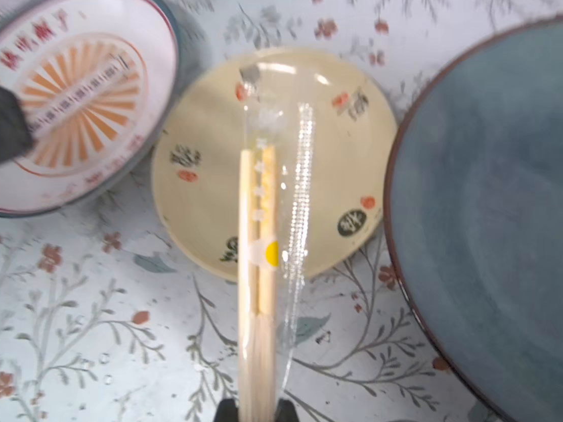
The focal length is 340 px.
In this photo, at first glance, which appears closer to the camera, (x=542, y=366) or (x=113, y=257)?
(x=542, y=366)

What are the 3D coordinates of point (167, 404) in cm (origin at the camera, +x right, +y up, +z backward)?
(-6.4, -10.1, -18.1)

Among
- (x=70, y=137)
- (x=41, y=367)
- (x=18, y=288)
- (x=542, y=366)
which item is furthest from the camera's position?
(x=70, y=137)

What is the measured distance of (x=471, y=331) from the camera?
0.16m

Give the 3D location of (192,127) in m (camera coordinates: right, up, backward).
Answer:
(-0.062, 0.054, -0.234)

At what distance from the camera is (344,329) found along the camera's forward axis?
186mm

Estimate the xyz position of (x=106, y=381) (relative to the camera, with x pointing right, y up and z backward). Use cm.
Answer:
(-10.4, -9.4, -18.9)

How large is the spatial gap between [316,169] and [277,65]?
7.6 cm

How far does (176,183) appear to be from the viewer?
220 millimetres

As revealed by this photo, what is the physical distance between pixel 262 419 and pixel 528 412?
0.13 m

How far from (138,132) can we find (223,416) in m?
0.20

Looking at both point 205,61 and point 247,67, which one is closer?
point 247,67

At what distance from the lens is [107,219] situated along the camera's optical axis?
0.23m

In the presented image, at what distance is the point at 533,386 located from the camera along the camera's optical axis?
0.501ft

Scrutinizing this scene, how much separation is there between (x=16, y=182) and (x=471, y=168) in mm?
304

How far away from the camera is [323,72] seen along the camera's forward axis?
0.23 meters

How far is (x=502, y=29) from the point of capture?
0.24 metres

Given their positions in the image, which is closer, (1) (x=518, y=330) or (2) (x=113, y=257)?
(1) (x=518, y=330)

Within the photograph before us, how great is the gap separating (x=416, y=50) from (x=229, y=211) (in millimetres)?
164

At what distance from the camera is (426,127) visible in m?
0.20

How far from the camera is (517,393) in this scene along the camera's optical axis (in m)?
0.15

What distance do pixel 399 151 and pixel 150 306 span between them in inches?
6.58

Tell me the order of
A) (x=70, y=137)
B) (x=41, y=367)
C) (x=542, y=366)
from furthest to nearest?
(x=70, y=137) > (x=41, y=367) > (x=542, y=366)
